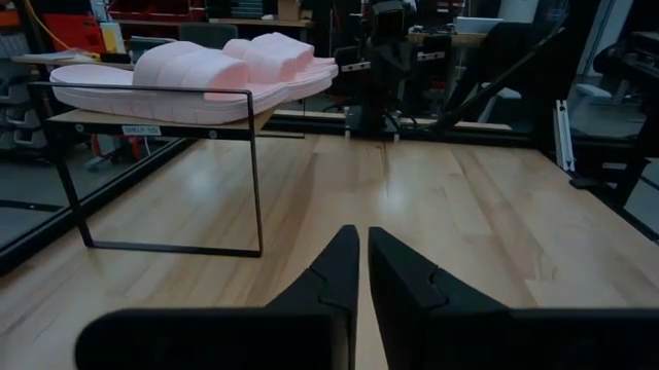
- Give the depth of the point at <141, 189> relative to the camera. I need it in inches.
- 19.8 in
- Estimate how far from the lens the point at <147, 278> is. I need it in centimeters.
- 33.4 cm
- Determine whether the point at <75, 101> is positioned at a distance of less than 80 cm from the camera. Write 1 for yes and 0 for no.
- 1
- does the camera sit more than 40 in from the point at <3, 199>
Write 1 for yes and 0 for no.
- 1
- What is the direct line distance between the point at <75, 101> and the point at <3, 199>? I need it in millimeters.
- 2470 mm
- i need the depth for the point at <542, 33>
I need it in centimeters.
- 67.7 cm
